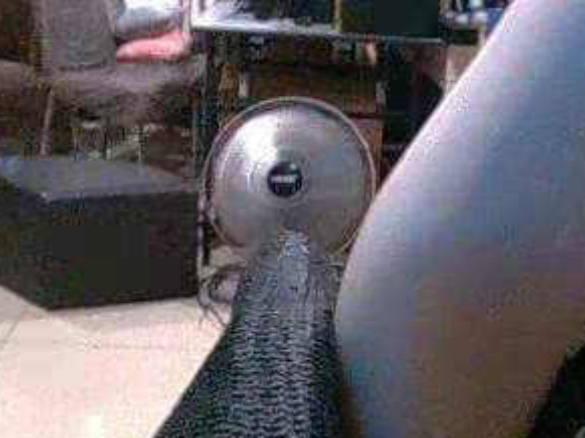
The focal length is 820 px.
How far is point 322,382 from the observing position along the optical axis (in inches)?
2.68

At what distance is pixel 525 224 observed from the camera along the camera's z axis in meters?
0.062

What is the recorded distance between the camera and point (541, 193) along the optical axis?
6.1 centimetres

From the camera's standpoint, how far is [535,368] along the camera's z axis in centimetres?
6.6

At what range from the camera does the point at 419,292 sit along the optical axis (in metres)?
0.066

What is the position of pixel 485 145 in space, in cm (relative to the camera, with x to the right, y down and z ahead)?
(1.5, -0.6, 6.3)

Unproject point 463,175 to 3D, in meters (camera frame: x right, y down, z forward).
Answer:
(0.014, -0.003, 0.064)

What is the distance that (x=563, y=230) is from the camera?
0.061 metres

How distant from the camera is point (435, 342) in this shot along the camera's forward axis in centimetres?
6.7

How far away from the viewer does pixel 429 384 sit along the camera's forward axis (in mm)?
68

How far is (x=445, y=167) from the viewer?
6.6 cm
